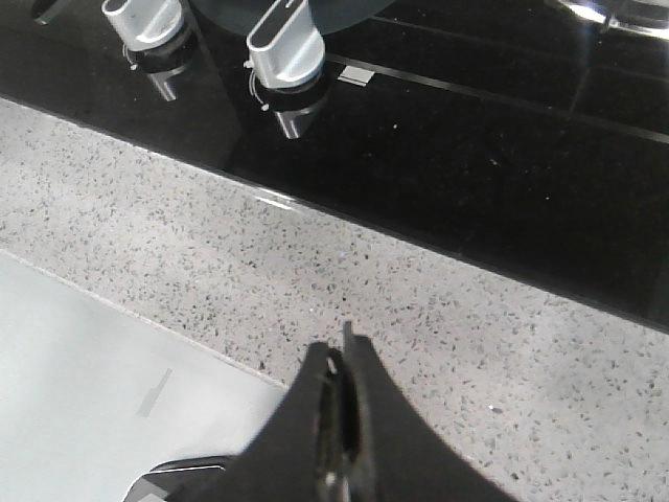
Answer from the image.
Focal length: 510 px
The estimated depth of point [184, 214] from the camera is twenty-seven centimetres.
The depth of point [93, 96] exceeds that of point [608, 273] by nine centimetres.
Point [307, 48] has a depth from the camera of twenty-eight centimetres.
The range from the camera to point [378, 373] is nine centimetres.
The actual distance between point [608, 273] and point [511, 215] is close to five centimetres.
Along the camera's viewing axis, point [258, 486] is six centimetres out.
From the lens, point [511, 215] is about twenty-four centimetres away.
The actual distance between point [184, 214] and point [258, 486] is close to twenty-three centimetres.
